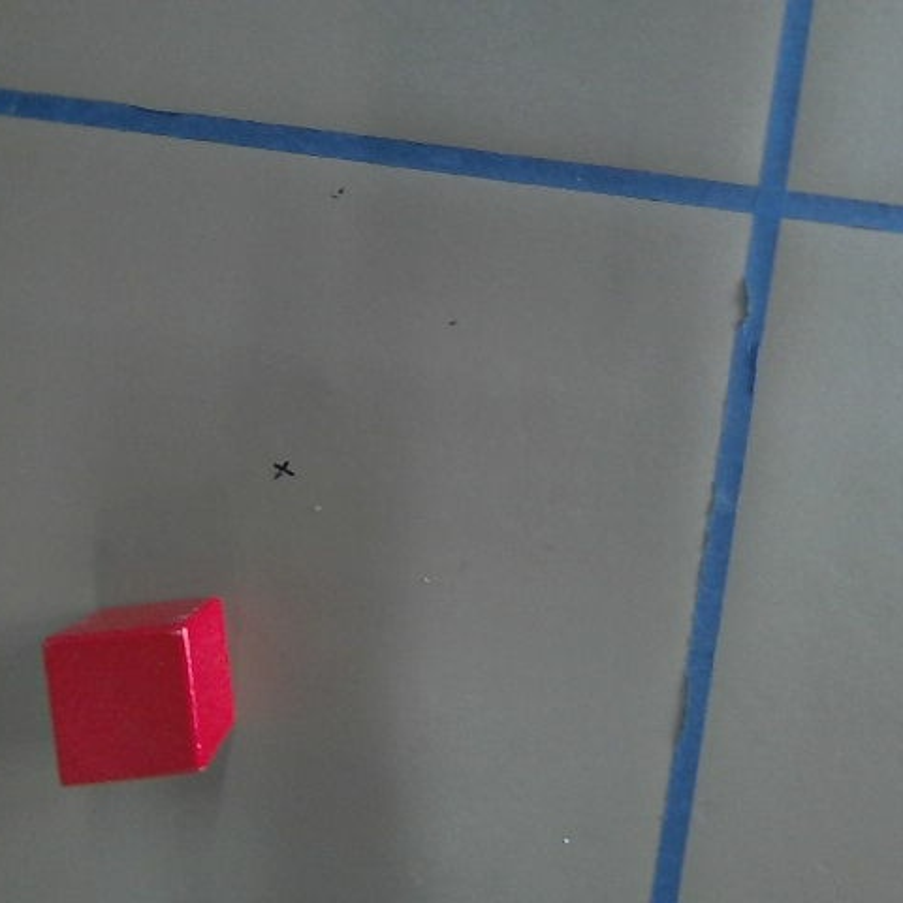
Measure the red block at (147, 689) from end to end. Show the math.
Physical size ≈ 6.3 cm
Opposite edges: (51, 701), (230, 680)
Size in pixels = √((230 - 51)² + (701 - 680)²) = 180 px
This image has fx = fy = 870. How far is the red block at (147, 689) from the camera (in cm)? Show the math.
Depth = focal length · physical size / size in pixels = 870 · 6.3 / 180 = 30.4 cm
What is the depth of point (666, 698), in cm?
32.8
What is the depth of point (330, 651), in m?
0.33
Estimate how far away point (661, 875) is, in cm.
33.0
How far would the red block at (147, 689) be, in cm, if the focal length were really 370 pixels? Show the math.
Depth = focal length · physical size / size in pixels = 370 · 6.3 / 180 = 12.9 cm
